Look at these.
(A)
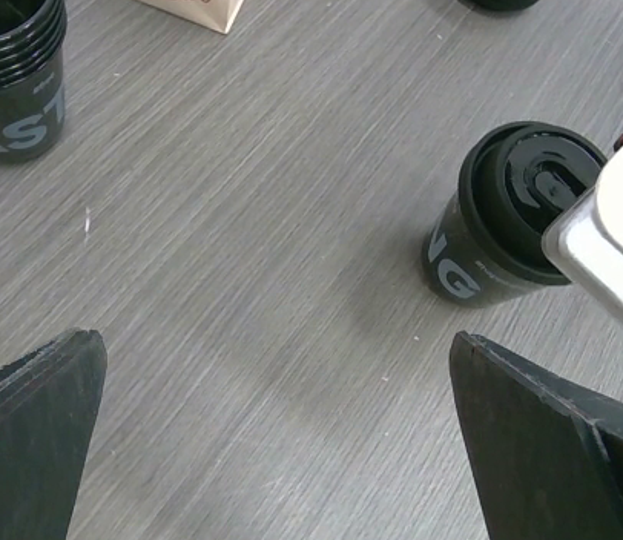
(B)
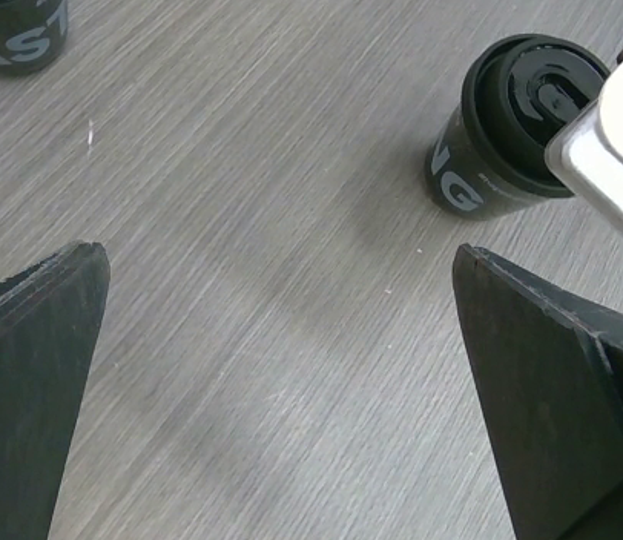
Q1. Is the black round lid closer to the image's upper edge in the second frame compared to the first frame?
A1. Yes.

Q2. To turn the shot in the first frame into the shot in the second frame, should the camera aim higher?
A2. No.

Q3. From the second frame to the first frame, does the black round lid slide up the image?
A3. No.

